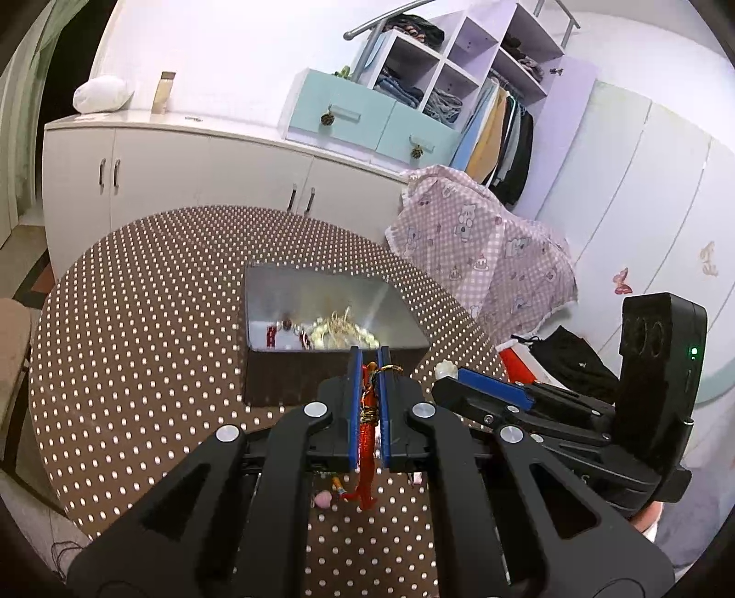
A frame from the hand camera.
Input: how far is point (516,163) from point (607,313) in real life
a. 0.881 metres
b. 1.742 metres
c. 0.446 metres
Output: a
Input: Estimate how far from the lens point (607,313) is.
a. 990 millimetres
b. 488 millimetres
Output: a
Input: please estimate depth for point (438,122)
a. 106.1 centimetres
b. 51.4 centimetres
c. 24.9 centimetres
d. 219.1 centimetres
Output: a
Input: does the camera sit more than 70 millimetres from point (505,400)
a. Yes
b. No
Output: a
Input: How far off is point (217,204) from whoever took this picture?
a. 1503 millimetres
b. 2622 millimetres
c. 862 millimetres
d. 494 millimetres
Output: c
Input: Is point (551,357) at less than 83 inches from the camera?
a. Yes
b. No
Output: a
